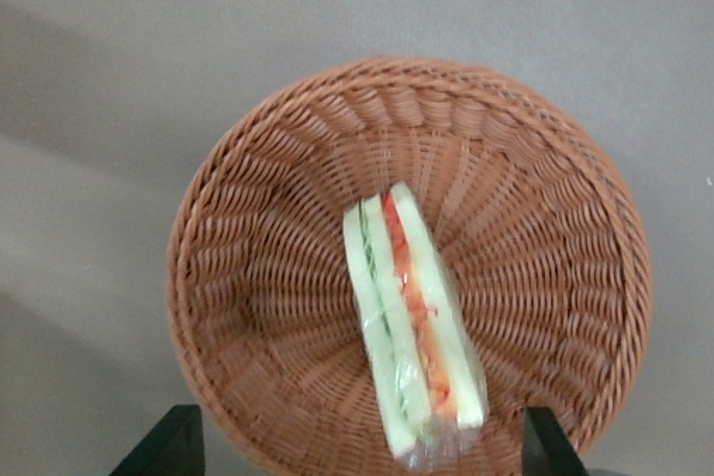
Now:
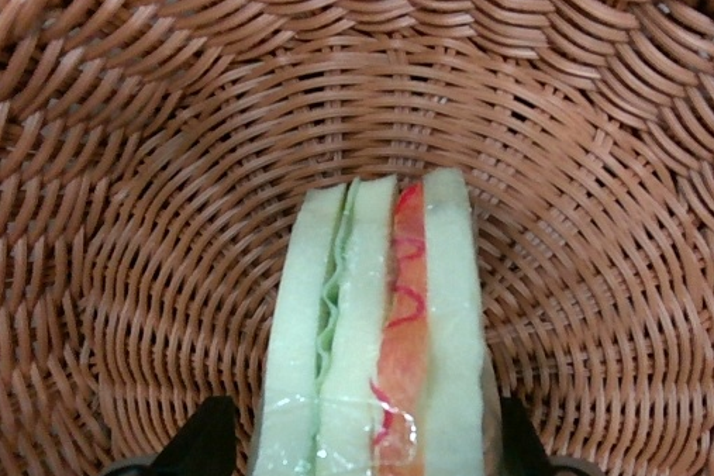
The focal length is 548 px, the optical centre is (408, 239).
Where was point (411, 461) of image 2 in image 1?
[415, 293]
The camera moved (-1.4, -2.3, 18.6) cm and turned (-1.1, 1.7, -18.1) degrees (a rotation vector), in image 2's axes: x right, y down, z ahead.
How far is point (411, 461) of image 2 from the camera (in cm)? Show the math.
In image 1: (415, 293)
Lens distortion: small
Without the rotation = (415, 293) rotated by (1.1, -1.7, 18.1) degrees = (384, 280)
Parallax in y = 280 - 461 = -181 px
Pixels from centre = 280 - 239 = 41 px
Depth = (focal length × move down - pixels from centre × move ahead) / parallax = (548 × (-2.3) - 41 × 18.6) / (-181) = (-1260.4 - 762.6) / (-181) = -2023 / (-181) = 11.2 cm
